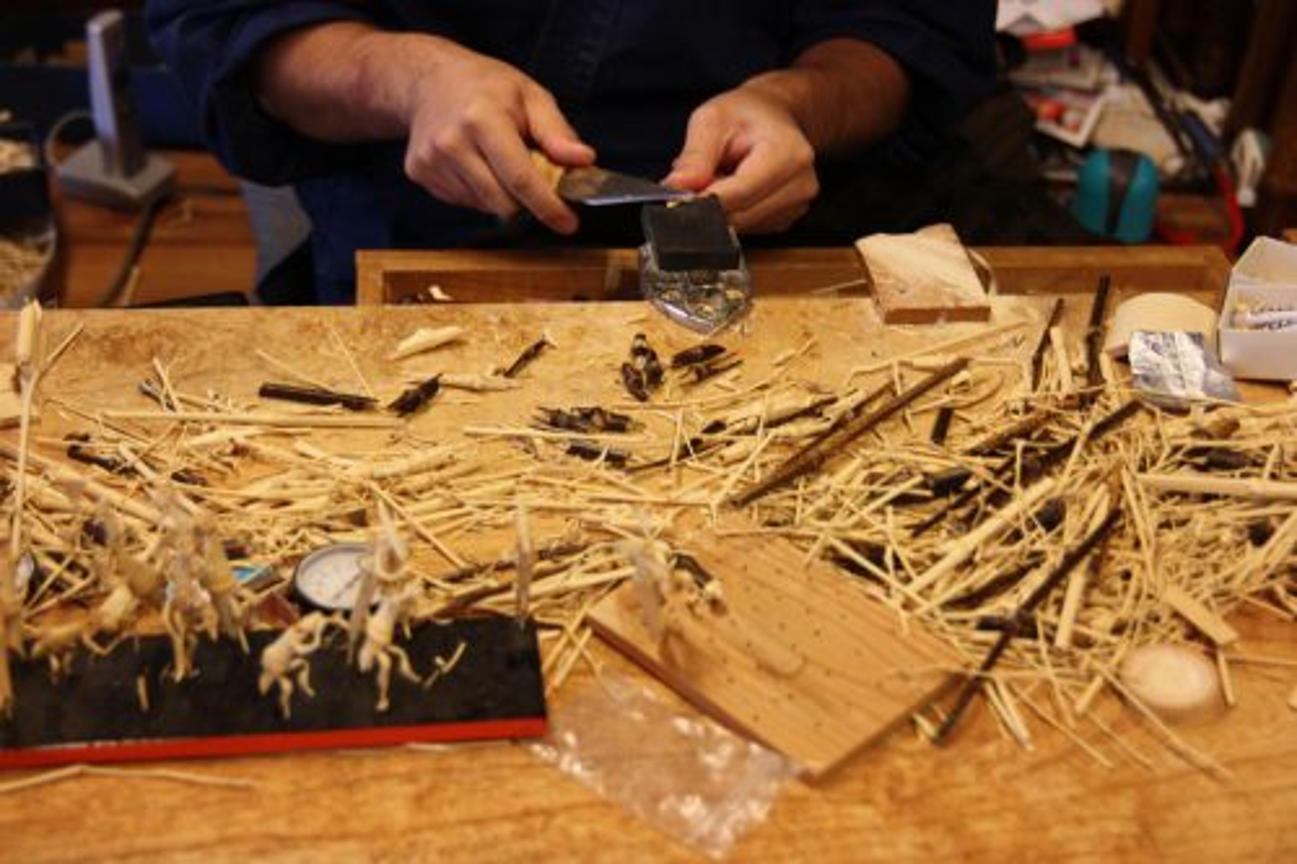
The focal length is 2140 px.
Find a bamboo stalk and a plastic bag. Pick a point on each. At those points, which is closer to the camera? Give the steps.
Bamboo stalk: at (252, 419), depth: about 120.2 cm
Plastic bag: at (665, 764), depth: about 104.5 cm
Compare the depths: 104.5 < 120.2
Answer: plastic bag
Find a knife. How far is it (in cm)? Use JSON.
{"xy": [603, 185], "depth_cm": 132.6}
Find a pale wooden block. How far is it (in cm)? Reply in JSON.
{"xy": [787, 652], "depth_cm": 107.6}
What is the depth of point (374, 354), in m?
1.265
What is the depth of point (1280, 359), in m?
1.263
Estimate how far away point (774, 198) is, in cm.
137.1
